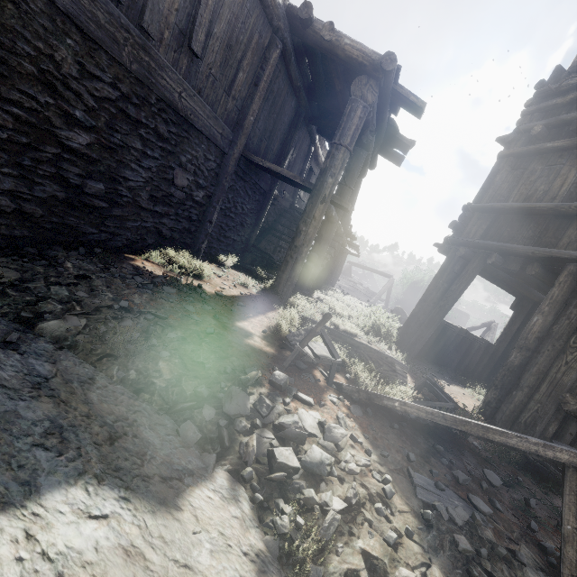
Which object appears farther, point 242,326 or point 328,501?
point 242,326

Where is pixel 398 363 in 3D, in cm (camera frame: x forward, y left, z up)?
(401, -154, -105)

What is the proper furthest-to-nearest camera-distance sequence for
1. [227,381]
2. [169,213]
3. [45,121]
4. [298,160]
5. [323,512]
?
[298,160]
[169,213]
[45,121]
[227,381]
[323,512]

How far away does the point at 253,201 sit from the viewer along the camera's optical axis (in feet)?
25.8

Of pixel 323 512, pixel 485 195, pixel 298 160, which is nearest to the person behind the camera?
pixel 323 512

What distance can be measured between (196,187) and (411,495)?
5393mm

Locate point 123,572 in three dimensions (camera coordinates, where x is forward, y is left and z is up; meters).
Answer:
(1.13, 0.65, -1.11)

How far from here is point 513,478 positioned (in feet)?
9.87

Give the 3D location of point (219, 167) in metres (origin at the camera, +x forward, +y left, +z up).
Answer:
(5.88, 1.40, 2.47)

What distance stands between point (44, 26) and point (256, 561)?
435 centimetres

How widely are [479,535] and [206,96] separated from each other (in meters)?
6.21

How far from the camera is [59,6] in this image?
101 inches

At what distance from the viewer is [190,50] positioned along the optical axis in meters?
4.06

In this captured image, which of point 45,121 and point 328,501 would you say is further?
point 45,121

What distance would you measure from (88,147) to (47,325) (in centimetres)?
218

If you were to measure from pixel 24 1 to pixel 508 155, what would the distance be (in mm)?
8284

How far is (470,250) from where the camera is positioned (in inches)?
252

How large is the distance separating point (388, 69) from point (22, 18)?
5225mm

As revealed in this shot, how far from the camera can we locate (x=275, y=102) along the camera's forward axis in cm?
672

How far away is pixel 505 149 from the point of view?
6707 mm

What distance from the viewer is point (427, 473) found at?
2.49 m

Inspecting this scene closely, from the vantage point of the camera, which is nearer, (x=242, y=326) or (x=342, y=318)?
(x=242, y=326)

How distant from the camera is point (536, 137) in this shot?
605 centimetres
